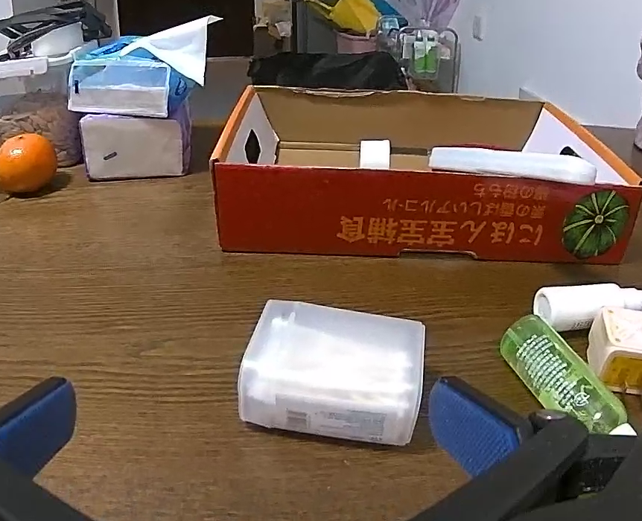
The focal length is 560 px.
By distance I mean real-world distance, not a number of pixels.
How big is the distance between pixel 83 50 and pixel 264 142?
0.704ft

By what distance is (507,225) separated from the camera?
15.38 inches

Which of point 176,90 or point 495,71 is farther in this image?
point 495,71

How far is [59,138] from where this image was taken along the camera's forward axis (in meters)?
0.53

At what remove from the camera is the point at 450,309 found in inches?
14.07

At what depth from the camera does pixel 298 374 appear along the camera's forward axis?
0.24 m

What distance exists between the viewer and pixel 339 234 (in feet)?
1.30

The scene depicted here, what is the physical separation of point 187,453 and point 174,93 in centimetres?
35.4

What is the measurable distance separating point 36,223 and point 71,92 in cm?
13.5

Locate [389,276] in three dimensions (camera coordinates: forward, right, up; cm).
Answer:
(38.8, 4.8, -1.1)

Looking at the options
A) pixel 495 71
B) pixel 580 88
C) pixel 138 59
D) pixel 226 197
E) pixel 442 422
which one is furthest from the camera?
pixel 495 71

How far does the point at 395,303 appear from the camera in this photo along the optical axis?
1.184ft

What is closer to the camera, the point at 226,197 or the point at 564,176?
the point at 564,176

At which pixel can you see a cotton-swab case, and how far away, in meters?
(331, 374), 0.246 meters

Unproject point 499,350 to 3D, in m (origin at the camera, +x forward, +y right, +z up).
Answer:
(0.323, 0.109, -0.054)

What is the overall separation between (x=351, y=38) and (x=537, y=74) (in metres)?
1.33

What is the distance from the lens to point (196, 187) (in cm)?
50.6

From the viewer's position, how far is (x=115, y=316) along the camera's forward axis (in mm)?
337
